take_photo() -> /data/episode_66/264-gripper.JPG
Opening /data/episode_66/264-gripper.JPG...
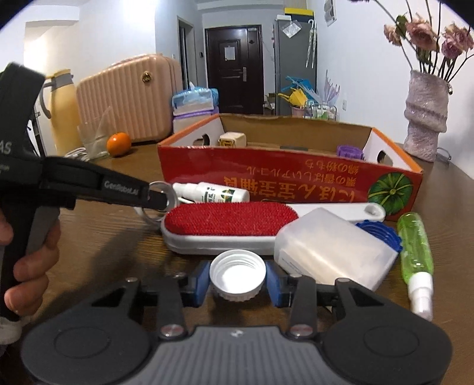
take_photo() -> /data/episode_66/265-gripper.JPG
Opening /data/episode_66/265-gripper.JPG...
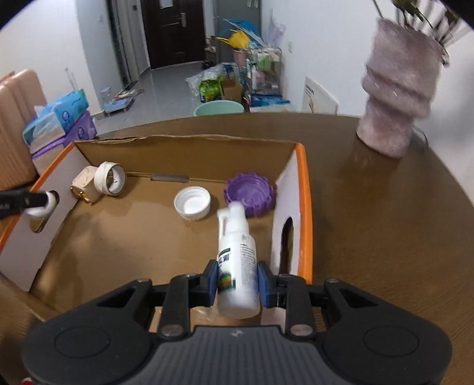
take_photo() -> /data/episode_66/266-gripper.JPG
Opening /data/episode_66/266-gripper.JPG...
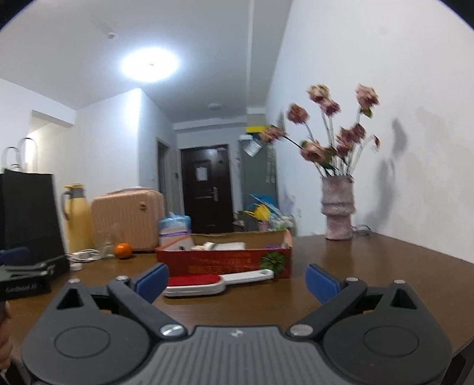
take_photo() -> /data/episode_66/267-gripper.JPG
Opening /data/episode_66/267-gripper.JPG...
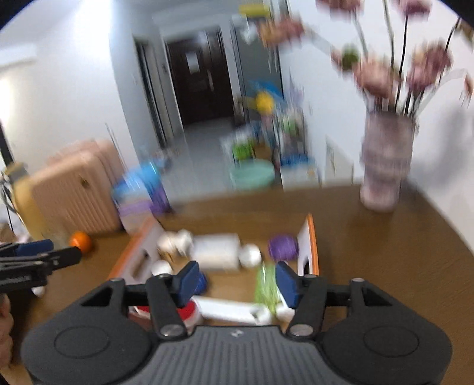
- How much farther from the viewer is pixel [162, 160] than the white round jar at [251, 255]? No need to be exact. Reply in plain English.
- Around 250 centimetres, I think.
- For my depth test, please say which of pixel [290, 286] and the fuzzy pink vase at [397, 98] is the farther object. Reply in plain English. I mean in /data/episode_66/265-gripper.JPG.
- The fuzzy pink vase at [397, 98] is the more distant one.
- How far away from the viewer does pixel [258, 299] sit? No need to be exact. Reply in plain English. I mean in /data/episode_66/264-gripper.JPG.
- Maybe 16 centimetres.
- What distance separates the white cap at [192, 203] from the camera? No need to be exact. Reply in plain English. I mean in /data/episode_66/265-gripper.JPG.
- Close to 24 centimetres.
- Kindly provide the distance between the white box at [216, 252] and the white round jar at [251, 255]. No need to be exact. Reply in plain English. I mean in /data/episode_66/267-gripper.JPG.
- ~6 centimetres
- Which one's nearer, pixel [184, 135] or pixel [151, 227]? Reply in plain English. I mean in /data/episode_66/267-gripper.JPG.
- Pretty sure it's pixel [151, 227].
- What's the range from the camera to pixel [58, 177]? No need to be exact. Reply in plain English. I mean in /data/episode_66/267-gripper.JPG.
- About 42 centimetres from the camera.
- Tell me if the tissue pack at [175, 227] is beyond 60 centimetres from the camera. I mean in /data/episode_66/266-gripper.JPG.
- Yes.
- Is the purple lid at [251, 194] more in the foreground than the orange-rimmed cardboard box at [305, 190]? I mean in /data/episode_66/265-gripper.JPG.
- No.
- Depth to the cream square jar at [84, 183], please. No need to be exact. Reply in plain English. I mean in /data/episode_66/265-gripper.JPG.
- Close to 24 centimetres.
